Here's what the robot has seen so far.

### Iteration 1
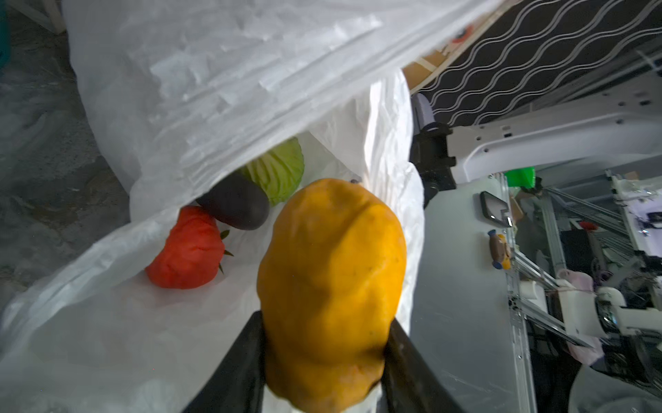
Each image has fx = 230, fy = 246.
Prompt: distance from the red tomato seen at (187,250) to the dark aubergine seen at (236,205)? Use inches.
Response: Close to 2.1 in.


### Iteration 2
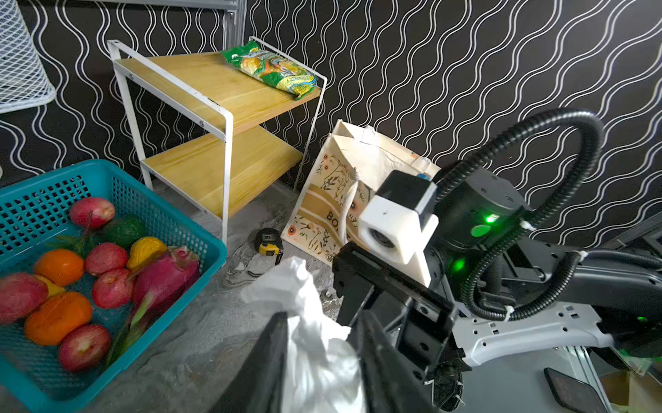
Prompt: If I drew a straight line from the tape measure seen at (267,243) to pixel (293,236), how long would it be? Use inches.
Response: My estimate is 3.2 in.

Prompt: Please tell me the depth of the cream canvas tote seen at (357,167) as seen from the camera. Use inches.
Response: Approximately 16.7 in.

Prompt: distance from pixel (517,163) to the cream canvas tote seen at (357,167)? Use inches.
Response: I'd say 14.4 in.

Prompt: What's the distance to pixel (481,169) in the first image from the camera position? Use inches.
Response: It's 11.8 in away.

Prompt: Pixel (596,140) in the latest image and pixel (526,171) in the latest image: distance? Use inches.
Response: They're about 18.7 in apart.


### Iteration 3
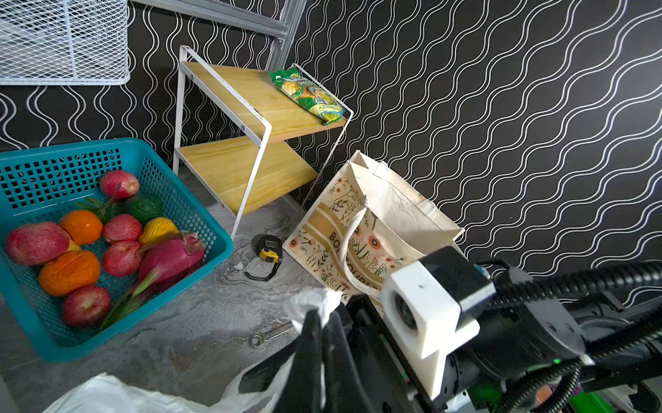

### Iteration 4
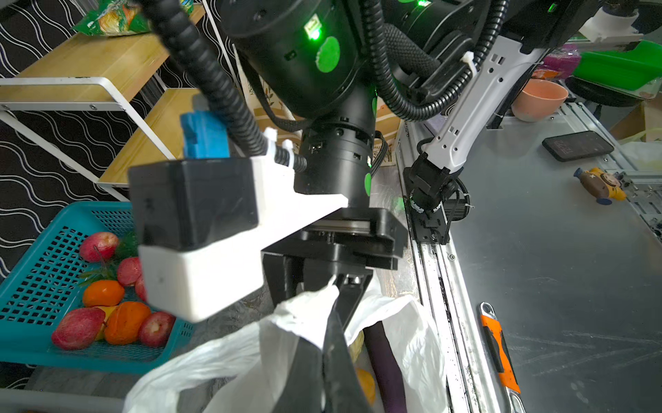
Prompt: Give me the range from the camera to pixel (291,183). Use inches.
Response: The camera is 4.7 in from pixel (291,183).


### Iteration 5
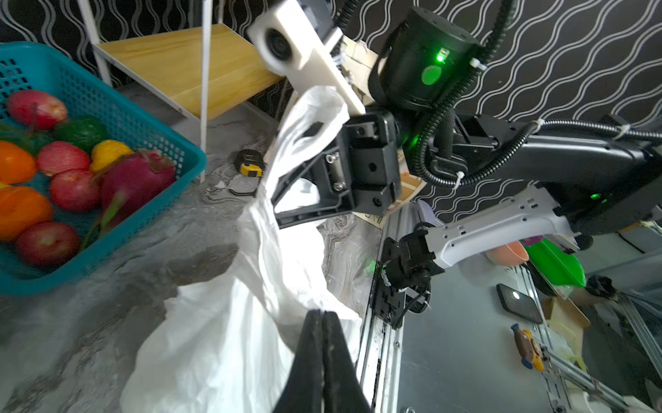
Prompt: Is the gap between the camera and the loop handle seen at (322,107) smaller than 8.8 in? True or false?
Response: True.

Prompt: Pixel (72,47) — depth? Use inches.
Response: Looks like 17.5 in.

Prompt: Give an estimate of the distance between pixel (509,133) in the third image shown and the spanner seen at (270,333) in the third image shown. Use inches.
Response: Around 25.0 in.

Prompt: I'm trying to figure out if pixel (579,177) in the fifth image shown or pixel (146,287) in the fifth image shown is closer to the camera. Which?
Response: Pixel (579,177) in the fifth image shown is closer to the camera.

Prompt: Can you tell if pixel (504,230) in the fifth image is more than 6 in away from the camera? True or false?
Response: True.

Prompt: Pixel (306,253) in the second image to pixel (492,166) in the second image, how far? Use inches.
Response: Roughly 19.1 in in a straight line.

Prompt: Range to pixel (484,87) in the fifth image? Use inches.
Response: The camera is 20.3 in from pixel (484,87) in the fifth image.

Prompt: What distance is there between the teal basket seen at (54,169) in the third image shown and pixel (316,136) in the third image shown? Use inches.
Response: I'd say 22.9 in.

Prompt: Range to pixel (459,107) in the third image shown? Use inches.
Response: It's 20.2 in away.

